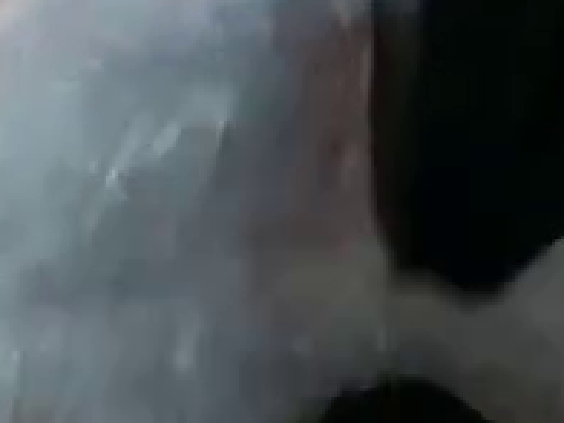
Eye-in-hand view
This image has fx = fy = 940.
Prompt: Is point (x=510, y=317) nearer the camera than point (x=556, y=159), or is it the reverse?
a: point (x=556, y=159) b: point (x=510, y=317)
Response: a

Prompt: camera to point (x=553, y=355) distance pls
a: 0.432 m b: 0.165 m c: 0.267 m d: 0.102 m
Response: d

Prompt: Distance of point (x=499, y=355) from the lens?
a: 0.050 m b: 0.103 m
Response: b

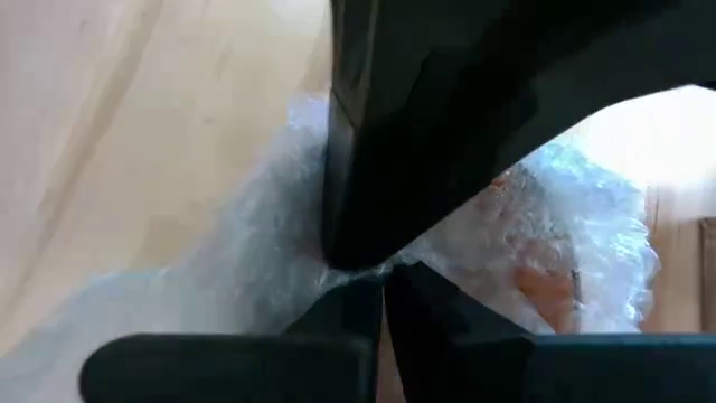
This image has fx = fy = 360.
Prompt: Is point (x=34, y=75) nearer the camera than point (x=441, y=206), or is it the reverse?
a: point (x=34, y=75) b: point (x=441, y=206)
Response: b

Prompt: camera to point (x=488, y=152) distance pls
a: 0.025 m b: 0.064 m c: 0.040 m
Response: b

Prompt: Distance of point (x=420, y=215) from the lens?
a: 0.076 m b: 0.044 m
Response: a

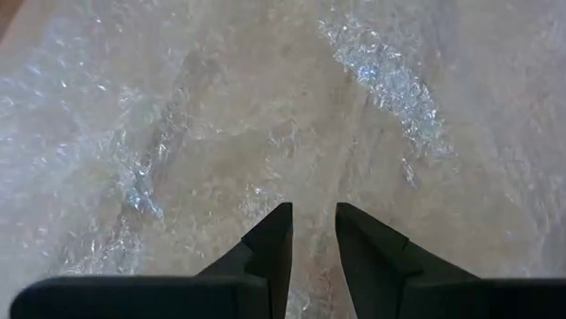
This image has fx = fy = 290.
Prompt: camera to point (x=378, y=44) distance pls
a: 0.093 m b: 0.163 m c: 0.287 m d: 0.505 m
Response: b

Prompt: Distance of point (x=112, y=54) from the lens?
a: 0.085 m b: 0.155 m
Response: b

